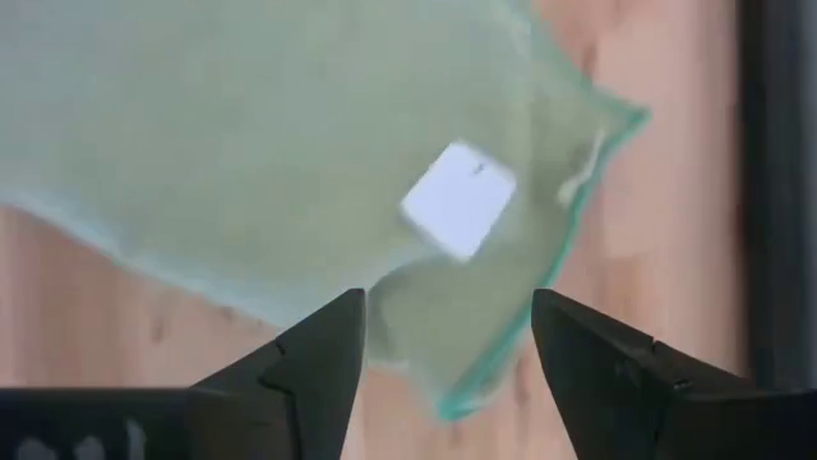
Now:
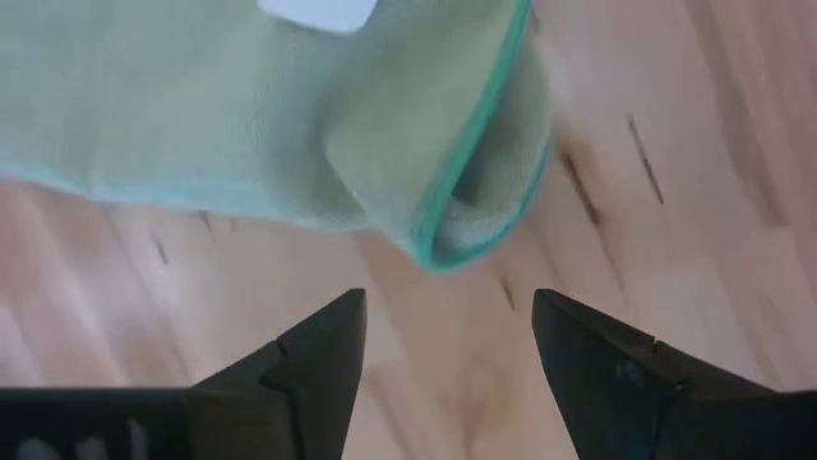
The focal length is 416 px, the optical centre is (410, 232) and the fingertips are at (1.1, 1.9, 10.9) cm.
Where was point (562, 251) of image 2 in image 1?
[495, 426]
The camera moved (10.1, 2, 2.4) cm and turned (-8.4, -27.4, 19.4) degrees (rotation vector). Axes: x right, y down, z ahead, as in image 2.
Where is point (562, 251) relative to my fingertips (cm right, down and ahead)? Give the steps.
Same point in image 1: (495, 426)
Lens distortion: small
Corrected for the turn = (495, 426) rotated by (8.4, 27.4, -19.4) degrees = (801, 315)
Parallax in x = 801 - 562 = 239 px
Pixels from centre = 801 - 410 = 391 px
Depth = (focal length * move right - pixels from centre * move ahead) / parallax = (416 * 10.1 - 391 * 2.4) / 239 = (4201.6 - 938.4) / 239 = 3263.2 / 239 = 13.7 cm
Right of the camera = (x - centre x) * depth / focal length = (562 - 410) * 13.7 / 416 = 5.0 cm
Down from the camera = (y - centre y) * depth / focal length = (251 - 232) * 13.7 / 416 = 0.6 cm
From the fingertips = (right, down, depth) - fingertips = (5.0, 0.6, 13.7) - (1.1, 1.9, 10.9) = (3.9, -1.3, 2.8) cm
Between the fingers? no
